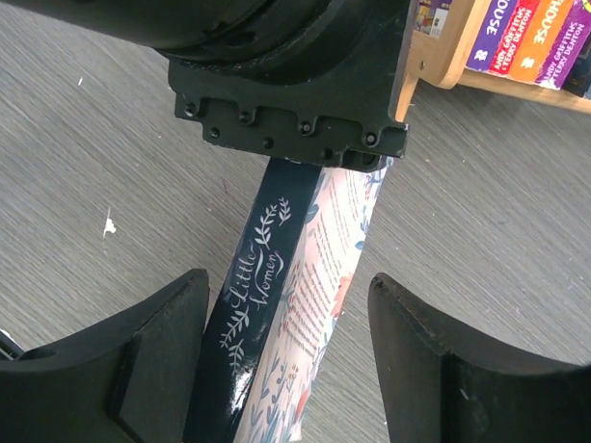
- Please report the distance between the lens and the point at (181, 214). Use millimeters.
= 333
- Depth estimate for the point at (298, 98), please. Use millimeters.
= 126
- how far is it the point at (298, 98) to the point at (452, 138)
Use millimeters.
= 340
- What distance is the point at (329, 354) from the camera at? Use millimeters.
= 339
- Next, the distance between the point at (336, 331) and the point at (181, 214). Use millimeters.
= 159
- depth from camera for the point at (452, 138)
Use millimeters.
= 423
